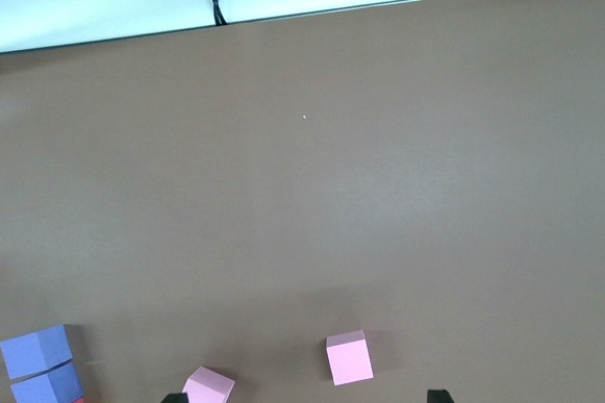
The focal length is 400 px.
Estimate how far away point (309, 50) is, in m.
0.648
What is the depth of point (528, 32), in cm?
64.1
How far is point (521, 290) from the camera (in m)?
0.657
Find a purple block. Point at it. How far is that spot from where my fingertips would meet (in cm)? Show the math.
Where the fingertips would meet: pixel (309, 398), depth ≈ 16.4 cm
Purple block: pixel (348, 354), depth ≈ 60.5 cm
Ahead = object depth − fingertip depth = 60.5 − 16.4 = 44.1 cm
Right of the fingertips ≈ 3.0 cm
Down from the fingertips ≈ 9.5 cm
Straight-line distance = √(ahead² + right² + down²) = √(44.1² + 3.0² + 9.5²) = 45.2 cm
